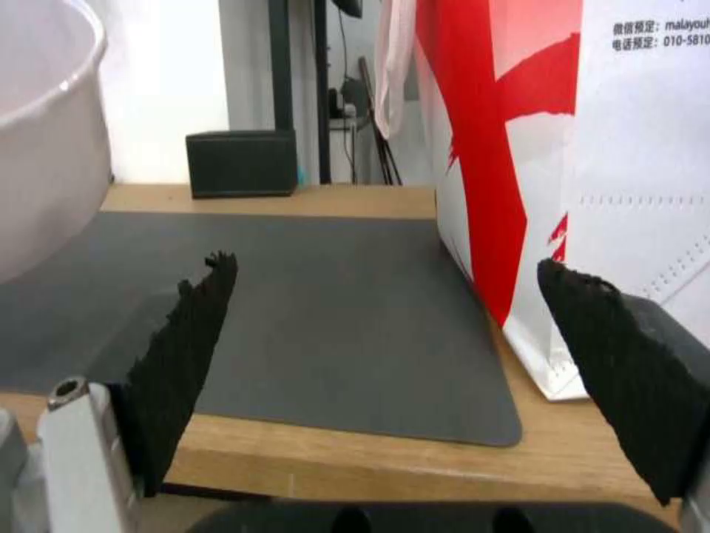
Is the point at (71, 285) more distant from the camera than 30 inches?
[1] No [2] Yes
1

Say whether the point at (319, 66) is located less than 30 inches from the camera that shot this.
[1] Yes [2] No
2

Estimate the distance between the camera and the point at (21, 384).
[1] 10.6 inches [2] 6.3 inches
1

